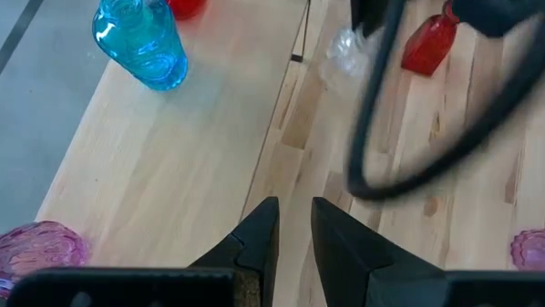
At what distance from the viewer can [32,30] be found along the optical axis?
1521mm

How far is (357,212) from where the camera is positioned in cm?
42.5

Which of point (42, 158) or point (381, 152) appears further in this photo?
point (42, 158)

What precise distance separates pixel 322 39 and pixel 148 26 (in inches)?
13.40

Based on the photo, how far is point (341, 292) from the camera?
0.245ft

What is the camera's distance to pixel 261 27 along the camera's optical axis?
33.9 cm

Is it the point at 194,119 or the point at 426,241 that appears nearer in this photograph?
the point at 194,119

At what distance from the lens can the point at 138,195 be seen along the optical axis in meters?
0.291

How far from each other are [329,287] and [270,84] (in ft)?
0.858

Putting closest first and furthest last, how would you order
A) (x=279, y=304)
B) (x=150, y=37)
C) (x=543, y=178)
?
(x=150, y=37) → (x=279, y=304) → (x=543, y=178)

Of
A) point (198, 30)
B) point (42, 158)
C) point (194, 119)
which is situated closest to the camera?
point (194, 119)

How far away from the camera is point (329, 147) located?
452mm

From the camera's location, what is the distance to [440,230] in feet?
1.360

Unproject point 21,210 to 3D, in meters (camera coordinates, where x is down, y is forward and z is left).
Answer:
(0.252, 1.274, 1.103)

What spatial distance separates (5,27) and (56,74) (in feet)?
1.372

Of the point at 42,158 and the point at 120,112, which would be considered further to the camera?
the point at 42,158

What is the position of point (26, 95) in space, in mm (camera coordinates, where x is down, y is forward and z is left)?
(-284, 1424, 1196)

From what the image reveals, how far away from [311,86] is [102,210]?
342 mm

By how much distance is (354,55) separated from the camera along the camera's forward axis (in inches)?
10.86

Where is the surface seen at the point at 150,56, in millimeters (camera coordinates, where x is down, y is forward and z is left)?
(-82, 249, 102)

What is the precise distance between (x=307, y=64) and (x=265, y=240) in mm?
457

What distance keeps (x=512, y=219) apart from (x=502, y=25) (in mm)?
389

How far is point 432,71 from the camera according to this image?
46.8cm
